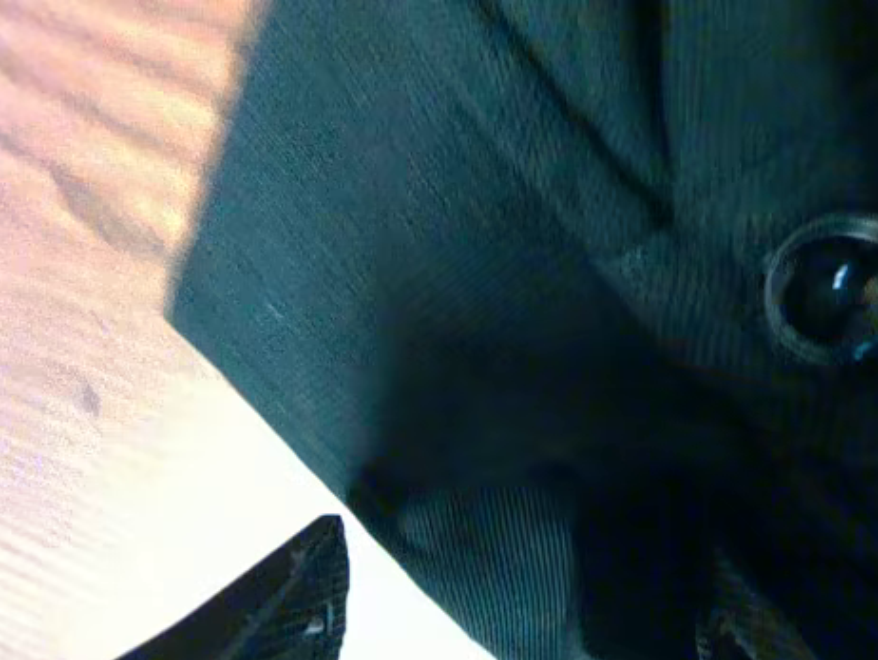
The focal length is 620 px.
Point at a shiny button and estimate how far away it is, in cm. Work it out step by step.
Position in the image: (846, 269)
Edge pixels: (845, 213), (845, 364)
Apparent span = 364 − 213 = 151 px
Real span ≈ 2.4 cm
Depth = focal length × real span / apparent span = 620 × 2.4 / 151 = 9.9 cm
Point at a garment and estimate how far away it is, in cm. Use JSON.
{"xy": [521, 174], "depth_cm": 10.4}
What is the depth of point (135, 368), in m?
0.132
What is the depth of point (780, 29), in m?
0.092
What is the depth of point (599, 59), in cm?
9.9
